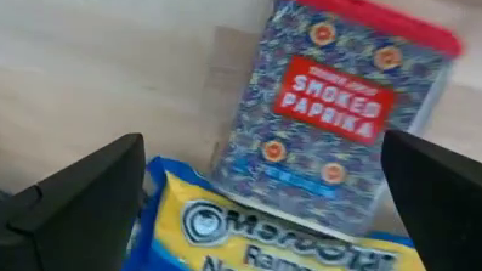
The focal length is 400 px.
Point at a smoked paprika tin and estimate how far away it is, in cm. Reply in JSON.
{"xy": [352, 60], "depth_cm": 12.4}
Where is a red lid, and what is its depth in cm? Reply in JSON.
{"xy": [355, 9], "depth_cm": 12.1}
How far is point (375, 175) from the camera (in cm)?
13.2
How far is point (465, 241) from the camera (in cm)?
8.1
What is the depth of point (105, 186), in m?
0.081
